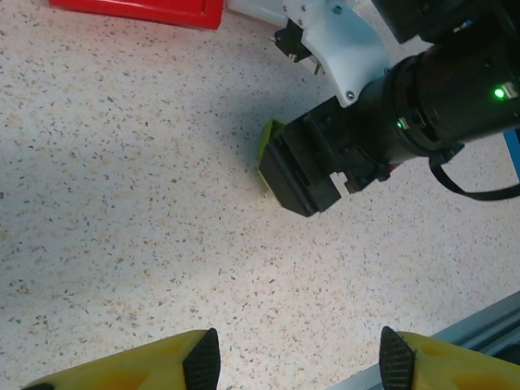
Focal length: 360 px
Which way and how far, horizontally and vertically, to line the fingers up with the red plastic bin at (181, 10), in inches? left by 3.7 inches and up by 3.6 inches
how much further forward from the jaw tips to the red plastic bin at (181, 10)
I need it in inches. roughly 9.8 inches
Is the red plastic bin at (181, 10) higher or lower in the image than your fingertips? higher
